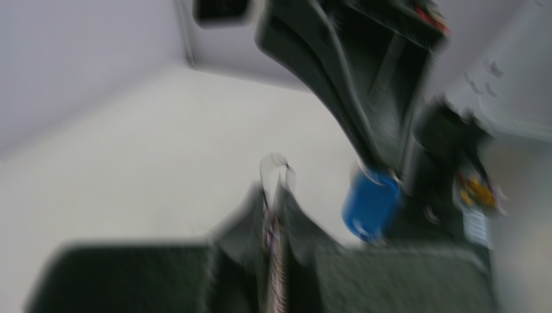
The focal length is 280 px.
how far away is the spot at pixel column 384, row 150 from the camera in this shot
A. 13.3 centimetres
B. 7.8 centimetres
A.
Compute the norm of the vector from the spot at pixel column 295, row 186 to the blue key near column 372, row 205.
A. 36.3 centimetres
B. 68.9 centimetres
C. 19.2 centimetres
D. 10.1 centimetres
A.
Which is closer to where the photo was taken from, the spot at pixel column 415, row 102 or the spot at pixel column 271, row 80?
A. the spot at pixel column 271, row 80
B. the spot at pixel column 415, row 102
B.
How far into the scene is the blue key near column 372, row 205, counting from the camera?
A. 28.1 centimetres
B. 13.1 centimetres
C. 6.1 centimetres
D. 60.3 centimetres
B.
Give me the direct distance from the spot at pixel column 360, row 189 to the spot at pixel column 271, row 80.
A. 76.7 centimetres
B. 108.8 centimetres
A.
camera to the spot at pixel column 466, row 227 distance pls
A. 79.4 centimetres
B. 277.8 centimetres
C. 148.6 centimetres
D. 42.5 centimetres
D.
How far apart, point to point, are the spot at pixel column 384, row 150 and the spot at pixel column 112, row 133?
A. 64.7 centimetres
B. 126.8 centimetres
A.
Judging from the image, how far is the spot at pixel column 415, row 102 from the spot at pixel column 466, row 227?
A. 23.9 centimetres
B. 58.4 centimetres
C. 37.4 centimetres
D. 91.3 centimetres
C.
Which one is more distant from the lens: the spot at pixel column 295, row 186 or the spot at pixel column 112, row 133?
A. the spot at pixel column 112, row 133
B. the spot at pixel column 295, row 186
A.
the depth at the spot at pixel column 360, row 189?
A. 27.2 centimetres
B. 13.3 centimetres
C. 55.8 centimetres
B.
